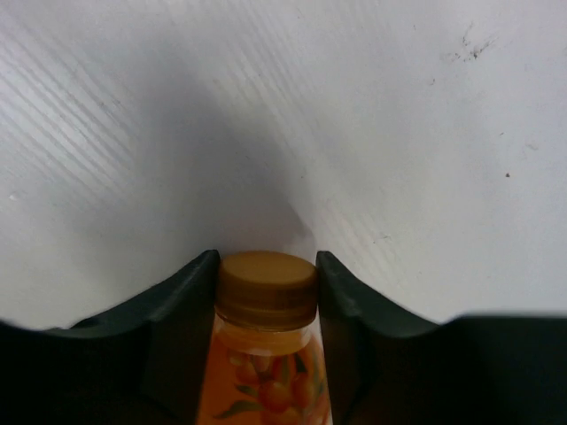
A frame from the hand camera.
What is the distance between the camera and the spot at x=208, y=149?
128 mm
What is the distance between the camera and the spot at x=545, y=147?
168 mm
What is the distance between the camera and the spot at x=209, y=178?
133 mm
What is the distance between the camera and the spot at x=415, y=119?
144 mm
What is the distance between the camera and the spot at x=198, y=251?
144 mm
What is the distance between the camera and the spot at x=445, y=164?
157 mm
